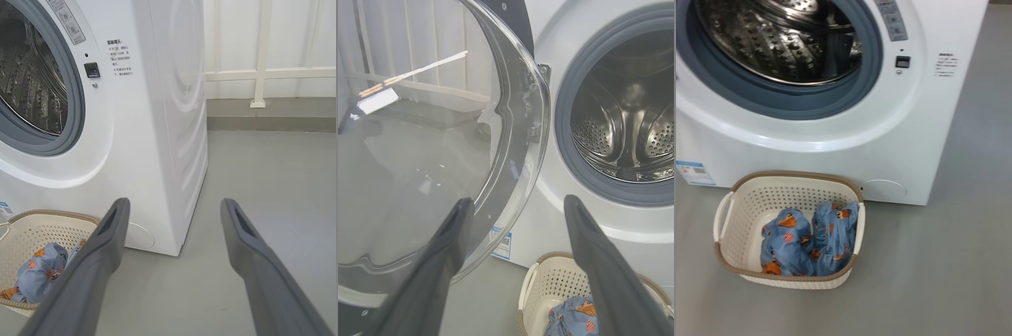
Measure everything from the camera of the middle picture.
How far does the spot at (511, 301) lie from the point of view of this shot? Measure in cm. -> 55.3
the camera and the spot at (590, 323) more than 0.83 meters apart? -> No
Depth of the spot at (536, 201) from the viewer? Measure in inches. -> 19.5
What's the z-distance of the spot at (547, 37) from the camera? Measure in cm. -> 34.6
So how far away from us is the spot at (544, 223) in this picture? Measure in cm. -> 51.6
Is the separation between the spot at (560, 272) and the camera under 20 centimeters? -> No
